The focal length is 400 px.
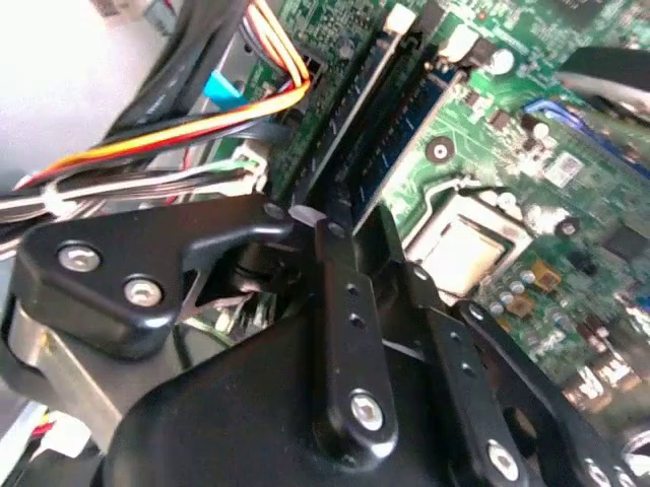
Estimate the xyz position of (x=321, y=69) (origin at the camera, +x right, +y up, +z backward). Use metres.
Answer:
(-0.001, 0.055, -0.129)

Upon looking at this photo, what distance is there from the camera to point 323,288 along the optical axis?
89 millimetres

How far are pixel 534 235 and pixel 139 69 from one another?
0.624 feet

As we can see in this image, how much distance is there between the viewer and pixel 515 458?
0.067m

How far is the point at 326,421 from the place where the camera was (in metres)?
0.061

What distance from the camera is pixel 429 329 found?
93 millimetres

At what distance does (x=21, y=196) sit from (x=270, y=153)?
79 mm

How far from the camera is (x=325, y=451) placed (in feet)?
0.198

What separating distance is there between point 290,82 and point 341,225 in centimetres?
4.7

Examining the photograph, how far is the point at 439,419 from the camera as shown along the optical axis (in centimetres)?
7.5

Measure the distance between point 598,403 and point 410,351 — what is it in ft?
0.706

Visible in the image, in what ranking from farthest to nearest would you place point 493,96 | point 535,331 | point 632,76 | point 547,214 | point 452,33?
point 535,331, point 547,214, point 493,96, point 452,33, point 632,76

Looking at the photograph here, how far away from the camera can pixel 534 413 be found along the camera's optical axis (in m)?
0.091

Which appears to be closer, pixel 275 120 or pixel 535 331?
pixel 275 120

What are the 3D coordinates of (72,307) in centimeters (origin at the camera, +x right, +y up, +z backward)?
(-4.0, -1.1, -6.4)

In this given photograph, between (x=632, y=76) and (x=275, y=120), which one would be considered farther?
(x=275, y=120)

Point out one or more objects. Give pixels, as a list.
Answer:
- bundled wires (202,127)

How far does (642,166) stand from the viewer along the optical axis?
155 millimetres
